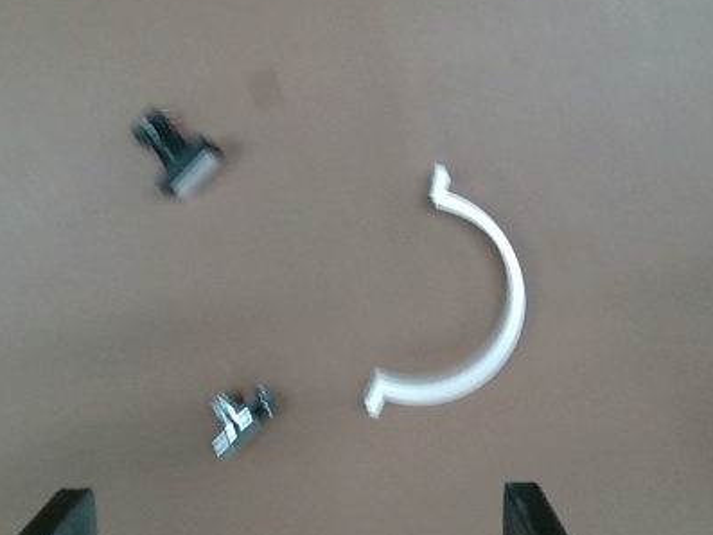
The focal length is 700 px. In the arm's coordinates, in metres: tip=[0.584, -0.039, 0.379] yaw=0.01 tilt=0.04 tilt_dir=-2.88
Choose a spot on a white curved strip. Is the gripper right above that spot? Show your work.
White curved strip: pixel (435, 388)
Where the gripper would land: (354, 269)
Gap right in the image ≈ 0.061 m
Gap up in the image ≈ -0.091 m
Image right, in the arm's axes = (cos(yaw), sin(yaw)) = (cos(0.01), sin(0.01)) = (1.000, 0.010)
Image up, in the arm's axes = (-sin(yaw), cos(yaw)) = (-0.010, 1.000)
Move = gap right * image right + gap up * image up = 0.061 * (1.000, 0.010) + (-0.091) * (-0.010, 1.000) = (0.062, -0.090) m
Goal = tip + move = (0.584, -0.039) + (0.062, -0.090) = (0.646, -0.129) m
Length of the move = sqrt(0.062^2 + (-0.090)^2) = 0.109 m
Lined up (within 0.02 m)? 0.109 >= 0.02, so no
